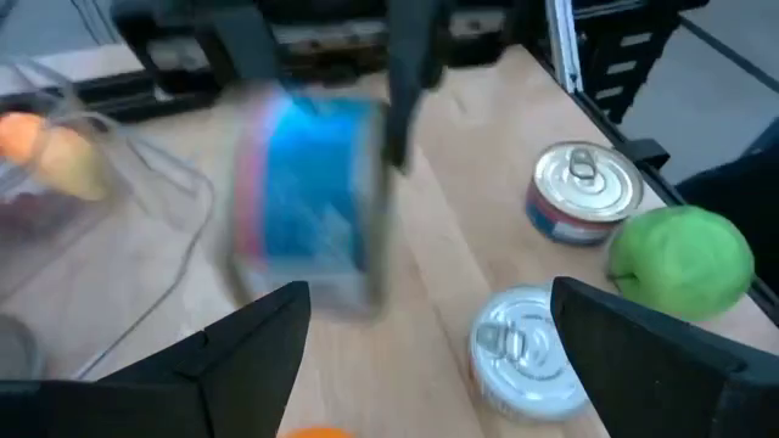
The forward offset of the green fruit from the gripper's fingertips along the gripper's axis is 13 centimeters.
To face the tuna can at [312, 170] head-on, the arm should shift in its camera frame up.
To line the gripper up with the tuna can at [312, 170], it needs to move 3 centimeters left.
The lateral shift required before the jaws line up with the green fruit is 17 centimeters right.
